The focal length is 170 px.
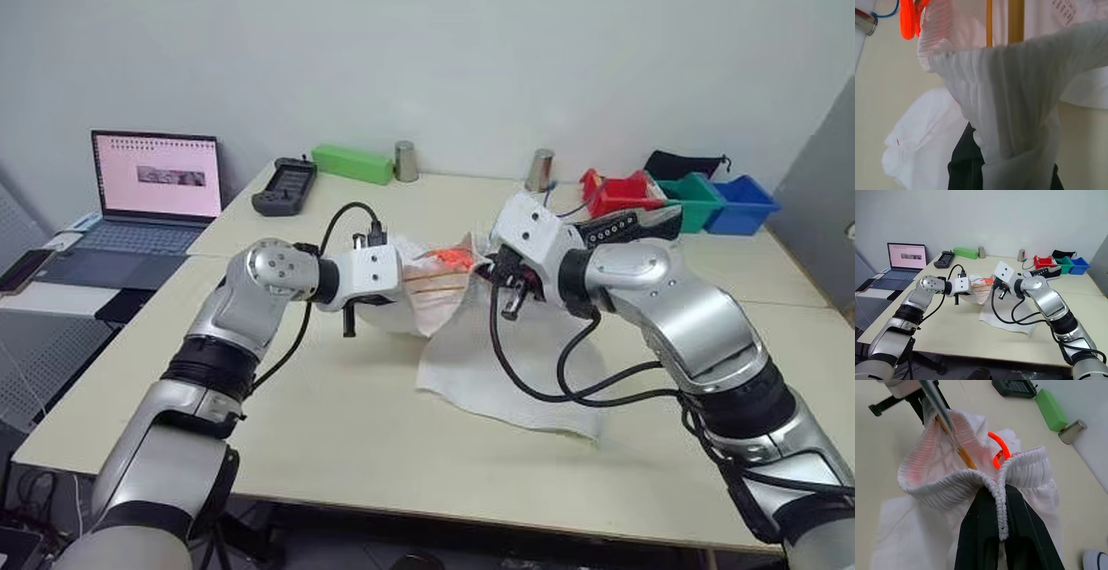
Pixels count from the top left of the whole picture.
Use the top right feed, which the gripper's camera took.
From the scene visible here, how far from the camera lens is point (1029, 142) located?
2.53 inches

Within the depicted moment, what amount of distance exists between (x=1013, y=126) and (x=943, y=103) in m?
0.188

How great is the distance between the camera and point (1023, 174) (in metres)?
0.062

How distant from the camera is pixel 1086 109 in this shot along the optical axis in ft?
0.526

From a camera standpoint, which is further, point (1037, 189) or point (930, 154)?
point (930, 154)

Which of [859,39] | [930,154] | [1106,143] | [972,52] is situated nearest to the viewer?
[972,52]

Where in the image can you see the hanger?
(989,18)

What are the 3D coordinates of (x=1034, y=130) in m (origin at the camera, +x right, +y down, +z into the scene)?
(0.020, 0.013, 0.064)

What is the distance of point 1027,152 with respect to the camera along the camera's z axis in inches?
2.45

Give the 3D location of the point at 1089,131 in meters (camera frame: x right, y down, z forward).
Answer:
(0.097, 0.033, 0.155)

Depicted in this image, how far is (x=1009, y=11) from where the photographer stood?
0.230 feet

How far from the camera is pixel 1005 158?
0.207 feet

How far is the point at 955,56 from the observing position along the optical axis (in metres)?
0.065

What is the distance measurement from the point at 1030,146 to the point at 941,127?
0.602ft

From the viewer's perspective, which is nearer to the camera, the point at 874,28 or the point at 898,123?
the point at 898,123

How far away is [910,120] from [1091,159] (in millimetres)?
243

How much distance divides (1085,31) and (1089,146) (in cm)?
12.3

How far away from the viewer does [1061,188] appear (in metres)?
0.065
